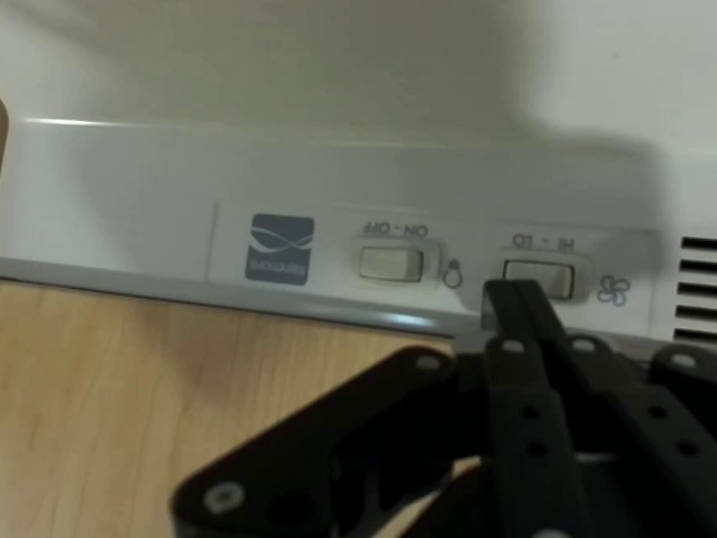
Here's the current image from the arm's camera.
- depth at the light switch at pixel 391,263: 194 mm
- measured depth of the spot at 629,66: 149 mm
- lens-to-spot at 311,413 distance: 106 mm
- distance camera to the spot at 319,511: 87 mm
